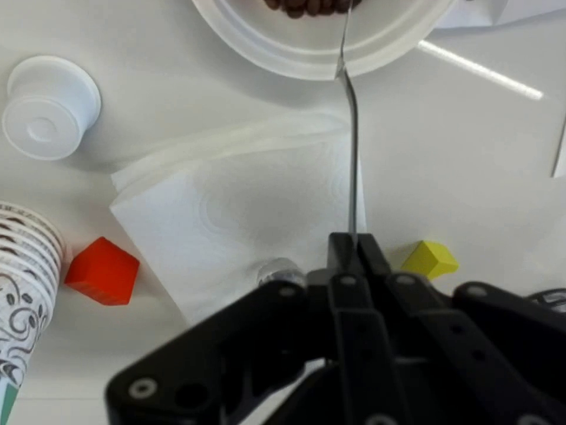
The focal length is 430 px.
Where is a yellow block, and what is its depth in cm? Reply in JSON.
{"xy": [431, 261], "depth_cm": 40.3}
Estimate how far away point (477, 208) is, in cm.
40.4
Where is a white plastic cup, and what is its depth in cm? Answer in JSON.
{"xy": [52, 113], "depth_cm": 22.2}
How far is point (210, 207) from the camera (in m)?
0.32
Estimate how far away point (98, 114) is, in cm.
27.0
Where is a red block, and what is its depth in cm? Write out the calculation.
Location: (104, 267)
Endpoints: (76, 256), (133, 287)
Size in the image = sqrt((133 - 76)**2 + (287 - 256)**2) = 65 px
Real size ~ 4.9 cm
Depth = focal length * real size / size in the image = 430 * 4.9 / 65 = 32.4 cm
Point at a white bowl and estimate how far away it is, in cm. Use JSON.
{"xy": [288, 45], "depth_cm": 23.4}
